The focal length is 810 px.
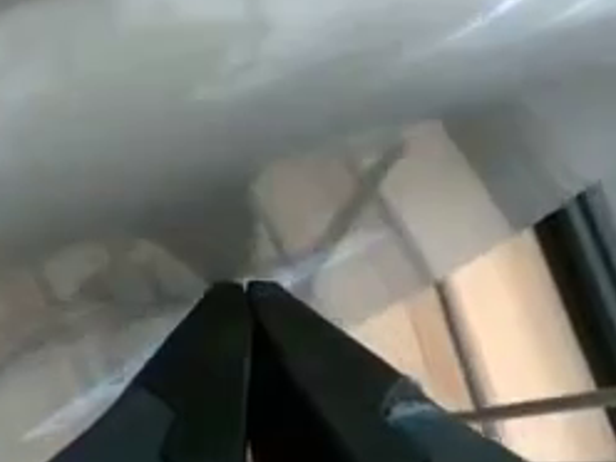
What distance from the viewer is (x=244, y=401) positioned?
0.242ft

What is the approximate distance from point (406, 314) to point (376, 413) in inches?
9.40

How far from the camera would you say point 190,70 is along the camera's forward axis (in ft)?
0.265

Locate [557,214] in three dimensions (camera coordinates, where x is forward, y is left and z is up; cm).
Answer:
(35.2, -10.0, 0.7)

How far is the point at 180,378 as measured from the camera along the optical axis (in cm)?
7.5

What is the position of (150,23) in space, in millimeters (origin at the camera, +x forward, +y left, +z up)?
(78, 16, 21)

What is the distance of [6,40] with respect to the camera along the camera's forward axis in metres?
0.075

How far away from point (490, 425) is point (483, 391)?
0.041 ft

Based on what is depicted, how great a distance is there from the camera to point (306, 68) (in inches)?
3.39

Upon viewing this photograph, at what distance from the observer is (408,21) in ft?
0.295

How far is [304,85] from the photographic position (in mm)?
87

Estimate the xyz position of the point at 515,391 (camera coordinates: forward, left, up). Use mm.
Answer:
(327, -76, -60)

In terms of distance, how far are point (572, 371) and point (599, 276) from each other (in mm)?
40

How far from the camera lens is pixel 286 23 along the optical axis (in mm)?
83

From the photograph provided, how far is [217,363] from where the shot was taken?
0.079 m

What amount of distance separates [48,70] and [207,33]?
17 mm
